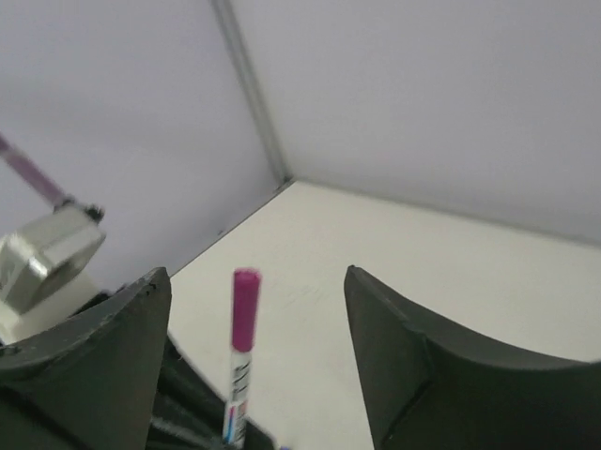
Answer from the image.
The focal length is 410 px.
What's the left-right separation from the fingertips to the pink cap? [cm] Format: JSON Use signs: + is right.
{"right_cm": -0.8}
